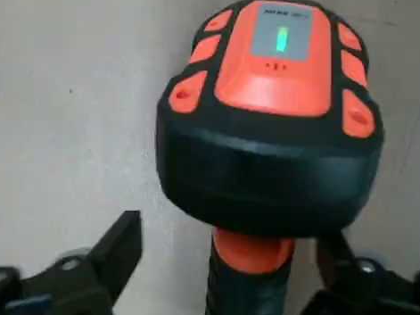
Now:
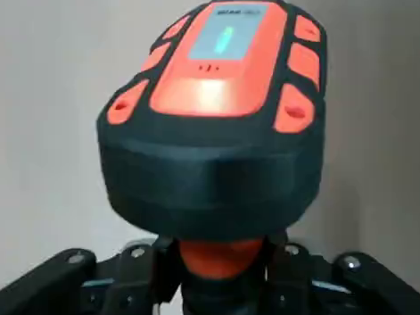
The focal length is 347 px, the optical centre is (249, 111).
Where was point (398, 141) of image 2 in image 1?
out of view
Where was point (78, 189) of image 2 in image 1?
[6, 80]
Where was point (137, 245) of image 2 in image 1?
on the gripper
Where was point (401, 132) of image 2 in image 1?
out of view
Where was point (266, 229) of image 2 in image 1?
on the gripper
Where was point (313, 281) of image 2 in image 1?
on the gripper
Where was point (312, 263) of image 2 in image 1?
on the gripper
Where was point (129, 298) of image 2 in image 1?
on the gripper
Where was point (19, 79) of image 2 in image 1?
out of view
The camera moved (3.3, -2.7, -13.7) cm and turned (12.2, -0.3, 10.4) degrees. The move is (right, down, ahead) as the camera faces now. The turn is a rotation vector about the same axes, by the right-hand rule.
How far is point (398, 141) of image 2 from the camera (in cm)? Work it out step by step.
In image 1: out of view, so can't triangulate
Estimated depth ≈ 30.2 cm
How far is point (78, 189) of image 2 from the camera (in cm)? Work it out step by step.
In image 1: (6, 80)
Lens distortion: small
Without the rotation = (6, 80) rotated by (-12.2, 0.3, -10.4) degrees = (10, 199)
Shift in x = 10 - 78 = -68 px
Pixels from centre = 10 - 249 = -239 px
Depth = (focal length * move right - pixels from centre * move ahead) / shift = (347 * 3.3 - (-239) * (-13.7)) / (-68) = (1145.1 - 3274.3) / (-68) = -2129.2 / (-68) = 31.3 cm
